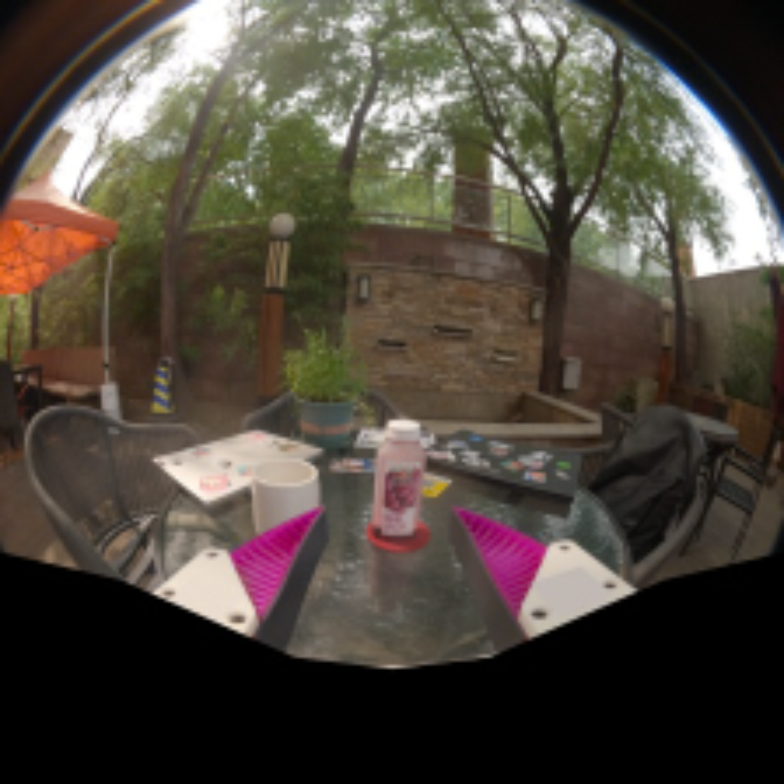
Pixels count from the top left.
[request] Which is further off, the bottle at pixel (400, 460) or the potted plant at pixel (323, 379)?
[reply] The potted plant
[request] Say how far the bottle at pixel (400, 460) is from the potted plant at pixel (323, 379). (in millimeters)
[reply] 376 mm
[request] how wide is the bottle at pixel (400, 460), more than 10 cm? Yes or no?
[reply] No
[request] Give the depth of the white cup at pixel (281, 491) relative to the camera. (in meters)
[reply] 0.326 m
